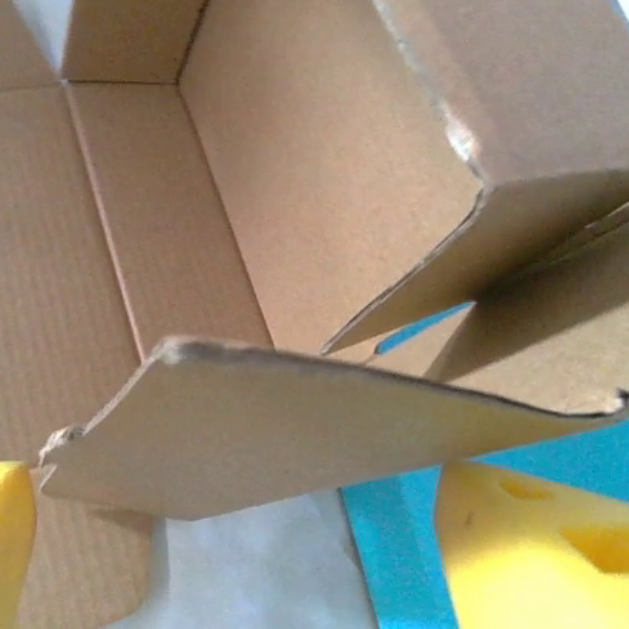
fingers to the paper box at 264,200 how far
(Unit: m)
0.14 meters
